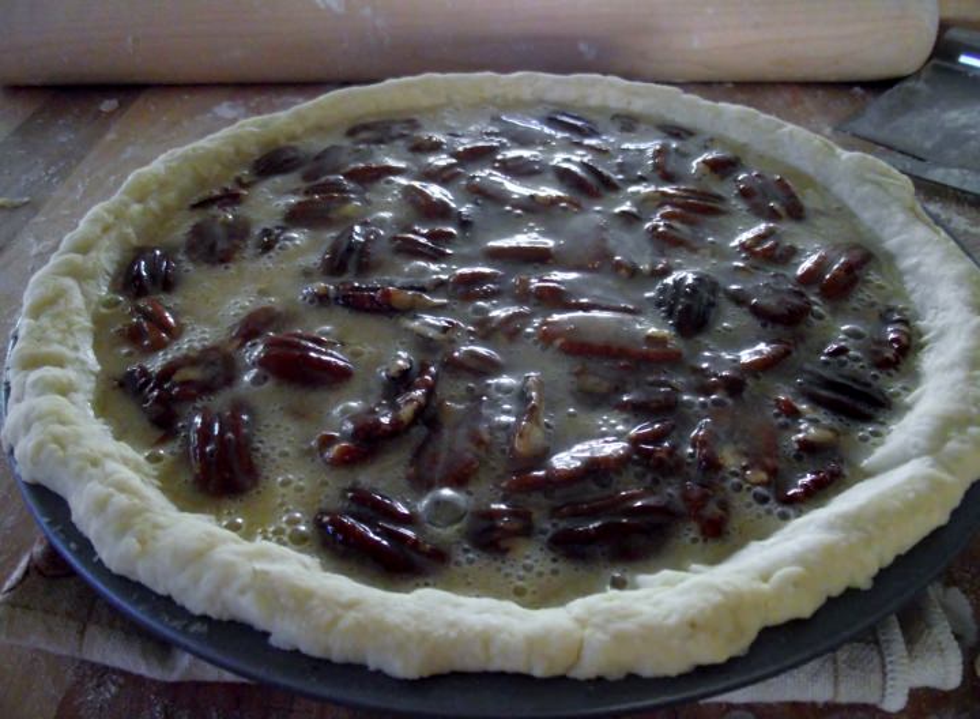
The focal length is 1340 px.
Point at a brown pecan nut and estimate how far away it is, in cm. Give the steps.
Position in the image: (304, 360)
Edge pixels: (257, 352), (353, 369)
Span in pixels = √((353 - 257)² + (369 - 352)²) = 97 px
True span ≈ 2.6 cm
Depth = focal length · true span / span in pixels = 1340 · 2.6 / 97 = 35.9 cm
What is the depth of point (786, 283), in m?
0.388
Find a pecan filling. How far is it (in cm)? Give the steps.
Position in the image: (504, 353)
Edge pixels: (102, 353), (912, 346)
Span in pixels = √((912 - 102)² + (353 - 346)²) = 810 px
True span ≈ 22.1 cm
Depth = focal length · true span / span in pixels = 1340 · 22.1 / 810 = 36.6 cm
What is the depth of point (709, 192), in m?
0.427
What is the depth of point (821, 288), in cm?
38.7
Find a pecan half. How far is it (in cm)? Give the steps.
Position in the image: (607, 337)
Edge pixels: (539, 327), (679, 349)
Span in pixels = √((679 - 539)² + (349 - 327)²) = 142 px
True span ≈ 3.9 cm
Depth = focal length · true span / span in pixels = 1340 · 3.9 / 142 = 36.8 cm
